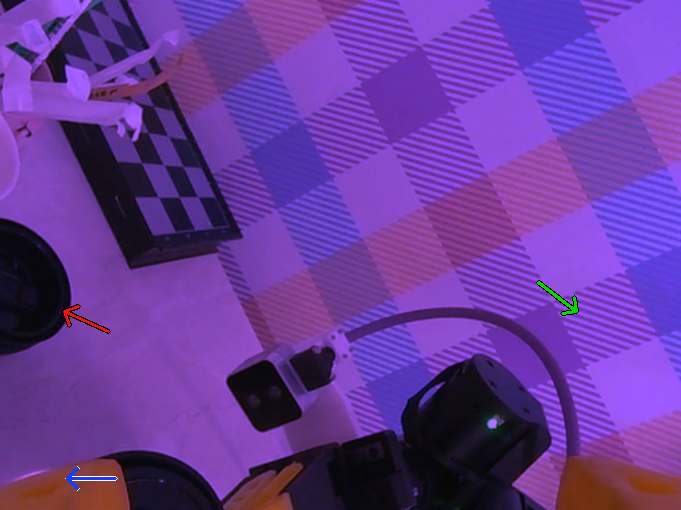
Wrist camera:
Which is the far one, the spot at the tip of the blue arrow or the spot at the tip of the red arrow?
spot at the tip of the red arrow
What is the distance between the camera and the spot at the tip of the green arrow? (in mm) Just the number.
690
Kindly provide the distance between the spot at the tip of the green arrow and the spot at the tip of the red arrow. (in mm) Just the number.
560
